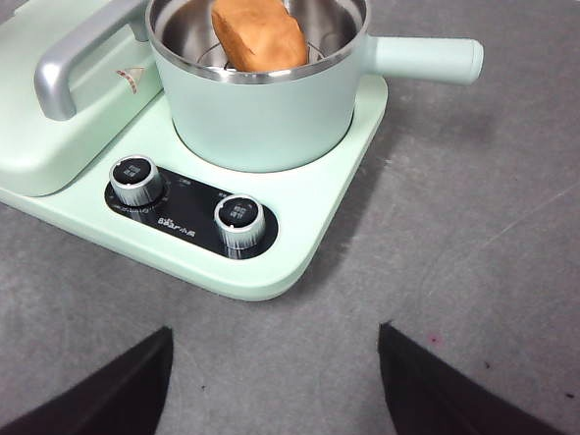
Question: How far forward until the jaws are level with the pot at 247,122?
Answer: The forward offset of the pot at 247,122 from the gripper's fingertips along the gripper's pointing direction is 20.3 centimeters.

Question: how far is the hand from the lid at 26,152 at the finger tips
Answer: Measured from the fingertips, the lid at 26,152 is 26.7 centimeters away.

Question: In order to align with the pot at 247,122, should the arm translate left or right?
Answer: In the photo, the pot at 247,122 is found to the left of the gripper.

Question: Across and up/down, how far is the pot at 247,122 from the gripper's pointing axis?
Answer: To line the gripper up with the pot at 247,122 in its own frame, it should move 1.8 centimeters to the left and 3.4 centimeters up.

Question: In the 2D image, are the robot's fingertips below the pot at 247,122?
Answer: Yes.

